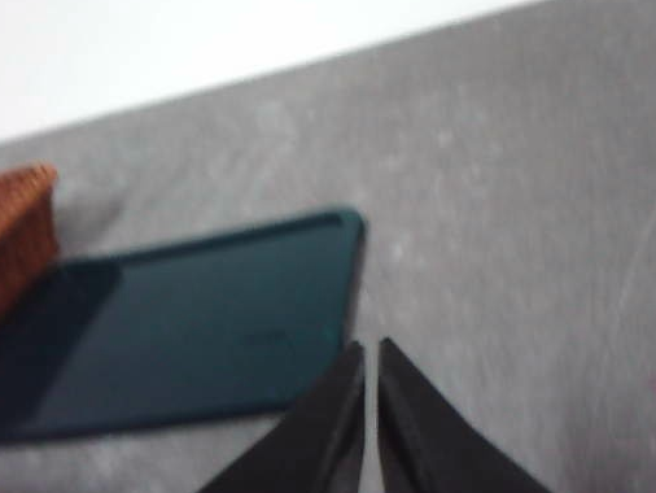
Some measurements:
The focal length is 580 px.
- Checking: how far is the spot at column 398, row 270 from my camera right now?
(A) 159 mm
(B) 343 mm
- B
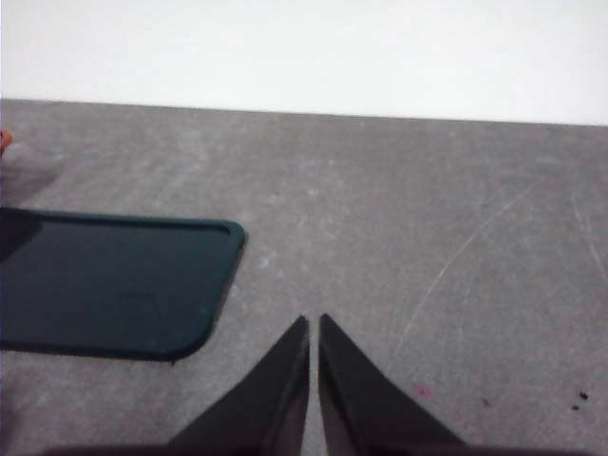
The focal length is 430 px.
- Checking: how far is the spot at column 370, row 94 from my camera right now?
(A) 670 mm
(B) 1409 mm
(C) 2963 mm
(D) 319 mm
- A
